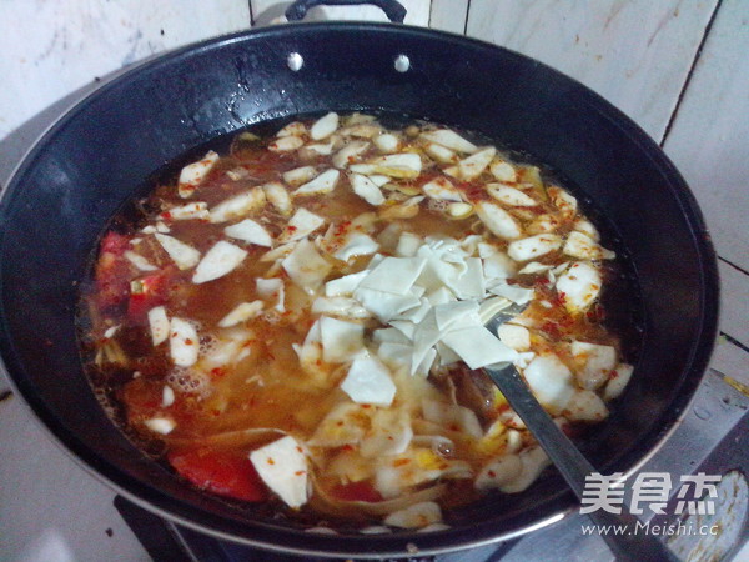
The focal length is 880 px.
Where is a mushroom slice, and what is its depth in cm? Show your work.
Position in the image: (450, 140)
Endpoints: (422, 133), (477, 149)
Size in pixels = √((477 − 422)² + (149 − 133)²) = 57 px
Real size ≈ 3.7 cm
Depth = focal length × real size / size in pixels = 880 × 3.7 / 57 = 57.1 cm
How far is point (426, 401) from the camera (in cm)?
42.5
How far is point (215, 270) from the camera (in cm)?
47.6
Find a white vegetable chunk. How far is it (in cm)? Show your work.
Position in the image: (283, 470)
Endpoints: (270, 443), (302, 505)
Size in pixels = √((302 − 270)² + (505 − 443)²) = 70 px
Real size ≈ 3.1 cm
Depth = focal length × real size / size in pixels = 880 × 3.1 / 70 = 39.0 cm
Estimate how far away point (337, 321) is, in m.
0.442
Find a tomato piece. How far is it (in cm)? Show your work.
Position in the image: (220, 473)
Endpoints: (167, 455), (267, 492)
Size in pixels = √((267 − 167)² + (492 − 455)²) = 107 px
Real size ≈ 4.8 cm
Depth = focal length × real size / size in pixels = 880 × 4.8 / 107 = 39.5 cm
